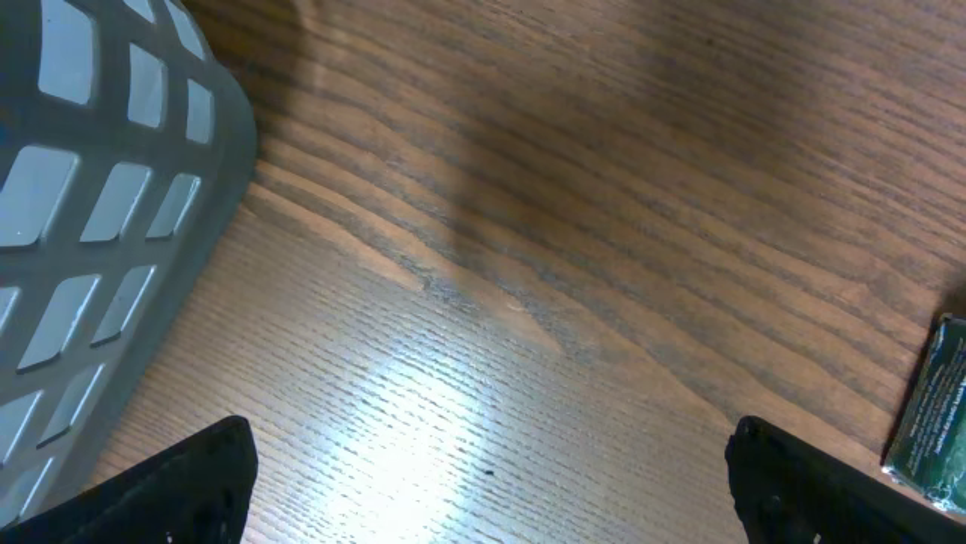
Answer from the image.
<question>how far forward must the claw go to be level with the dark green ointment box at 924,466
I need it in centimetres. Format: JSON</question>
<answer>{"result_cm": 5.3}</answer>
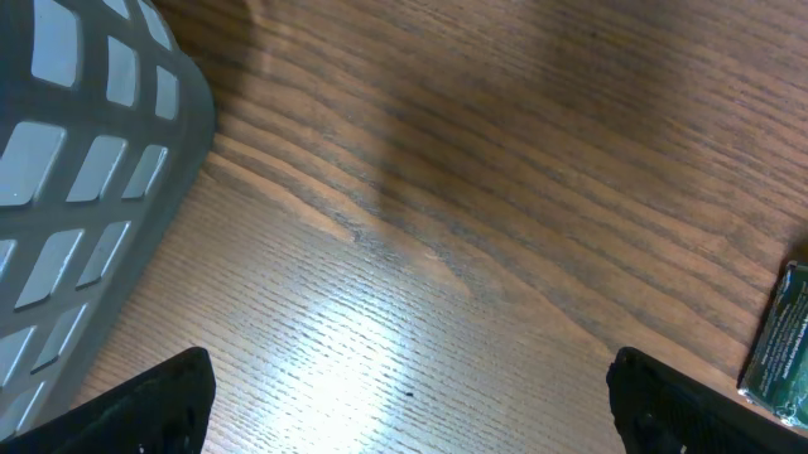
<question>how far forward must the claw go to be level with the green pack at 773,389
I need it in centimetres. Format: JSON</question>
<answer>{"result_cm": 5.3}</answer>
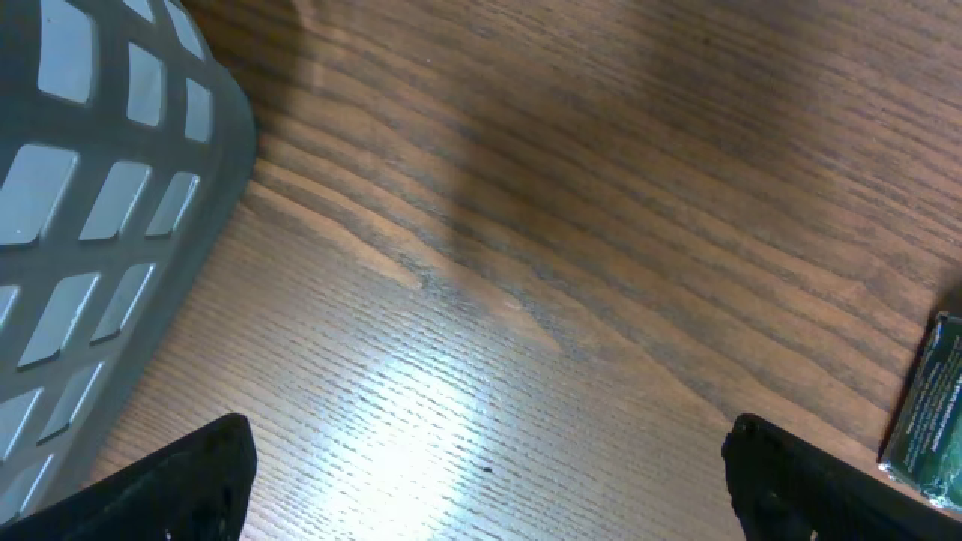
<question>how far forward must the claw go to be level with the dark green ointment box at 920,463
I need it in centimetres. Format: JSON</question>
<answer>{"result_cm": 5.4}</answer>
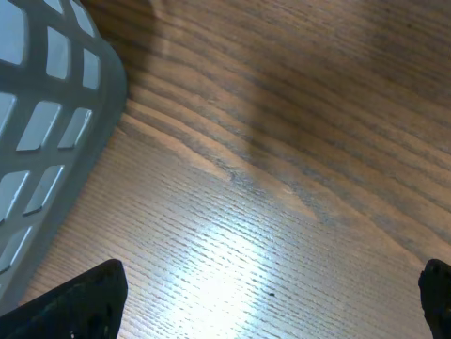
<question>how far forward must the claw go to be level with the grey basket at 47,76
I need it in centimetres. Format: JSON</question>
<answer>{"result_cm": 5.3}</answer>
